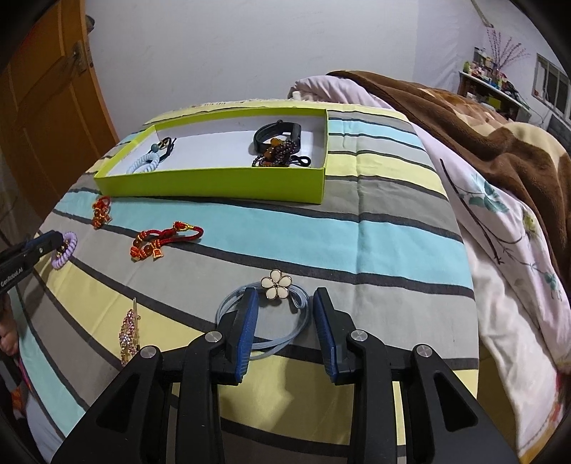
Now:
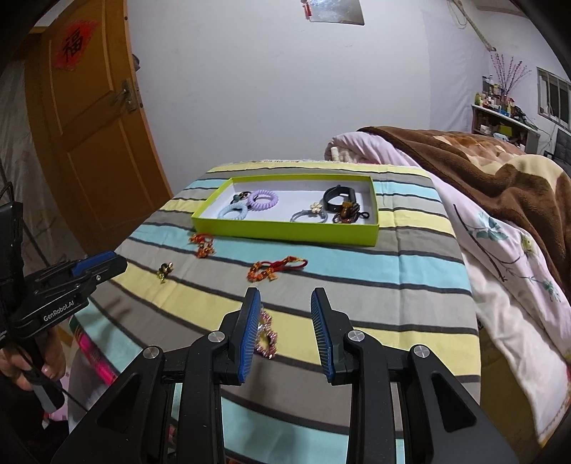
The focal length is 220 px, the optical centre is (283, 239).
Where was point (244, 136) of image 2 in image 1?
[203, 86]
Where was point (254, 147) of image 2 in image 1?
[214, 97]
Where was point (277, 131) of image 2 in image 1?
[240, 81]
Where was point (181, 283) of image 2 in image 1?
[75, 265]
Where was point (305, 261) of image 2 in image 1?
[199, 230]
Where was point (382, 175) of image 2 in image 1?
[346, 113]
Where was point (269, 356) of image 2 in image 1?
hidden
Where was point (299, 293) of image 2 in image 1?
[185, 282]
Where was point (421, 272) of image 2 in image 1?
[396, 253]
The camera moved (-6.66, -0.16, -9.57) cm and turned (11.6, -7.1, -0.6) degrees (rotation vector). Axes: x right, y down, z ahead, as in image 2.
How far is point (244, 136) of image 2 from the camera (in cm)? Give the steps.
Match in image 1: (203, 86)
Lens distortion: too large to triangulate
Depth ≈ 126.8 cm
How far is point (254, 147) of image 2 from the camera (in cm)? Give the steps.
Match in image 1: (214, 97)
Lens distortion: too large to triangulate
Depth ≈ 132.5 cm
